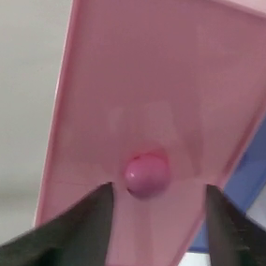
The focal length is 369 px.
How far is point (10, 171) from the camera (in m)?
0.688
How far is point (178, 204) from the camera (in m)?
0.169
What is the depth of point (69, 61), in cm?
12.0
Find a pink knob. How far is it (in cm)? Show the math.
Location: (146, 172)
Endpoints: (124, 179), (170, 172)
Size in the image = sqrt((170 - 124)^2 + (179 - 172)^2) = 47 px
Actual size: about 1.9 cm
Distance from the camera = focal length * actual size / size in the image = 369 * 1.9 / 47 = 14.9 cm
